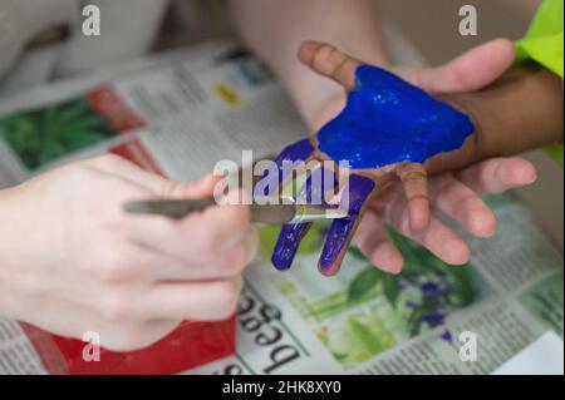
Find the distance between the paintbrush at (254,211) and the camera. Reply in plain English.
The depth of the paintbrush at (254,211) is 0.68 m.
